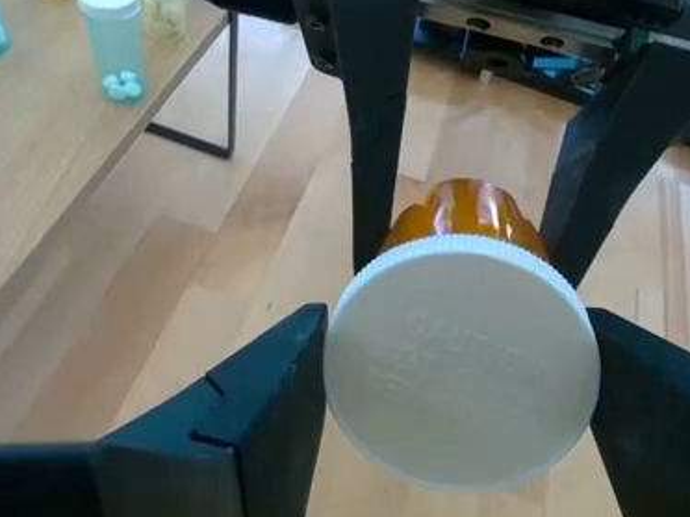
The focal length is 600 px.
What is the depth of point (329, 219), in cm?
49.8
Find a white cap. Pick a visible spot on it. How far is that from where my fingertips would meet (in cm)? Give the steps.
Where the fingertips would meet: at (459, 344), depth: about 11.0 cm
White cap: at (462, 356), depth: about 9.3 cm
Forward = object depth - fingertip depth = 9.3 - 11.0 = -1.7 cm
Right of the fingertips: about -0.1 cm
Down from the fingertips: about -0.1 cm
Distance = sqrt(forward^2 + right^2 + down^2) = sqrt((-1.7)^2 + (-0.1)^2 + (-0.1)^2) = 1.7 cm
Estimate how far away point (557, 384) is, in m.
0.094
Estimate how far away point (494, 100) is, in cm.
64.8
